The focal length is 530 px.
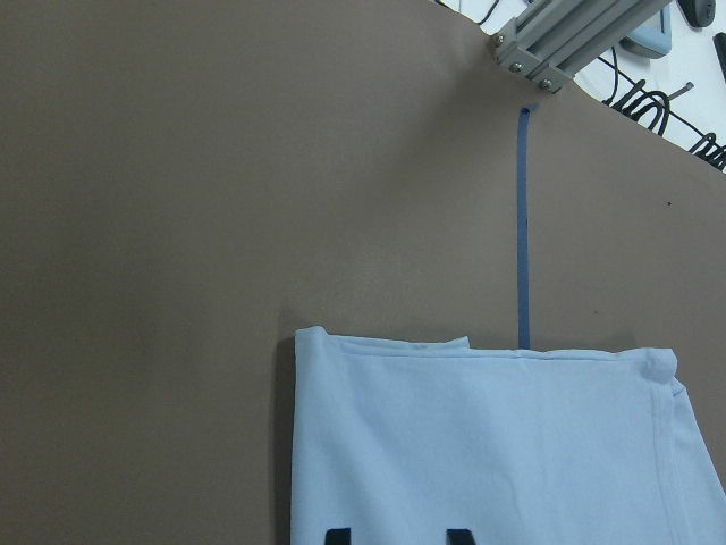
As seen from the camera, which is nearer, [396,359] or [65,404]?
[65,404]

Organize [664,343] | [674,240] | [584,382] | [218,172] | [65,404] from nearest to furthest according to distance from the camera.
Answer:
1. [65,404]
2. [218,172]
3. [584,382]
4. [664,343]
5. [674,240]

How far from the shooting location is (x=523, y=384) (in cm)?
34.9

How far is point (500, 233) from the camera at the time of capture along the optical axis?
0.382m

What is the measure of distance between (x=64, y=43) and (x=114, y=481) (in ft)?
0.713

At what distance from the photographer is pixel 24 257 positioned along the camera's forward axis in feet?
0.768

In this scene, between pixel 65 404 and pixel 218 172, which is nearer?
pixel 65 404

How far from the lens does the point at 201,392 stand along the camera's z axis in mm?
253

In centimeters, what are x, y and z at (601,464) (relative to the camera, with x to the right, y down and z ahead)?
(16.3, 13.0, 36.1)

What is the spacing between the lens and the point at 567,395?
36.5 centimetres

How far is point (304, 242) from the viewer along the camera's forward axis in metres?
0.303

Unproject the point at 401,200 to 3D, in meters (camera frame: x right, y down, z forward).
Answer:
(0.025, -0.049, 0.347)

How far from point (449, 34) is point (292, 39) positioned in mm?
143

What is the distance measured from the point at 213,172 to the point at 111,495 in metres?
0.166

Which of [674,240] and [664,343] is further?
[674,240]

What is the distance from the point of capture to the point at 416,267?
0.337 metres

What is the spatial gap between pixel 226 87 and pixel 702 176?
49.9cm

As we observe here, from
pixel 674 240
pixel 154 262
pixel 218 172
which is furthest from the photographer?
pixel 674 240

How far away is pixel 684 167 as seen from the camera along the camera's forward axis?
21.21 inches

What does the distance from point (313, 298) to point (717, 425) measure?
0.371 metres

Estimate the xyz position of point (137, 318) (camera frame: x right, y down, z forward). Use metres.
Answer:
(-0.107, 0.020, 0.249)

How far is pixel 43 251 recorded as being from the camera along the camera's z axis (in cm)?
23.8

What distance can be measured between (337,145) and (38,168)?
165 millimetres
